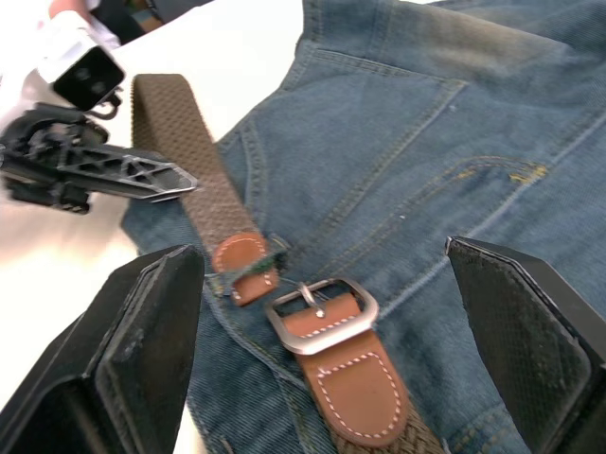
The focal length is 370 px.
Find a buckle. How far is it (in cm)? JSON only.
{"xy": [304, 345], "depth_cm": 13.6}
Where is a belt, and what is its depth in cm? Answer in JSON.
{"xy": [358, 390], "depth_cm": 12.8}
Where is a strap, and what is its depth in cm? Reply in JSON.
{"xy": [169, 127], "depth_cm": 23.7}
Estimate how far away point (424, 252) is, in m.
0.166
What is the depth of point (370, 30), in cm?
29.3
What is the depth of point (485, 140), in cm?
20.6
